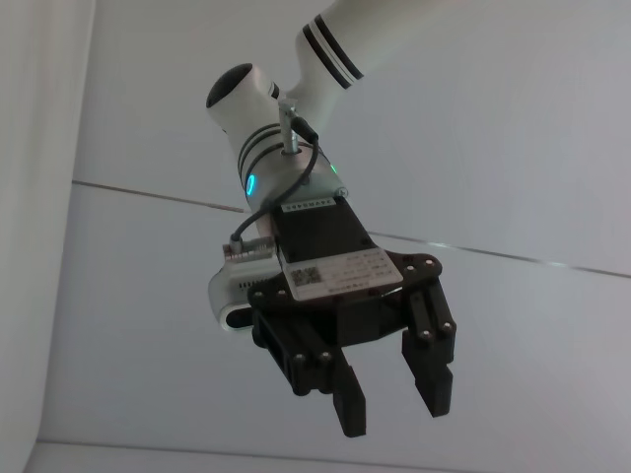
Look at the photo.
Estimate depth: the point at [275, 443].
0.871 metres
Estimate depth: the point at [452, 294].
0.860 metres
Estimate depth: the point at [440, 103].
0.775 metres
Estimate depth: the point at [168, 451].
0.834 metres
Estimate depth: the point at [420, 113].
0.775 metres
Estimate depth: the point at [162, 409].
0.826 metres
